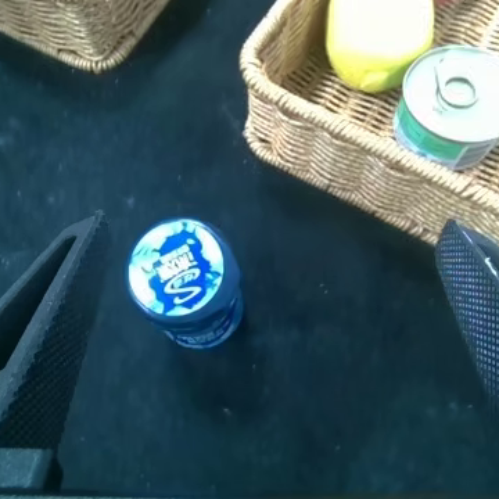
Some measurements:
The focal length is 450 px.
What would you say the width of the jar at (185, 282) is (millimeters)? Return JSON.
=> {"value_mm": 44}
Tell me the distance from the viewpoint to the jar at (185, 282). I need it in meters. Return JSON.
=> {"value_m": 0.188}
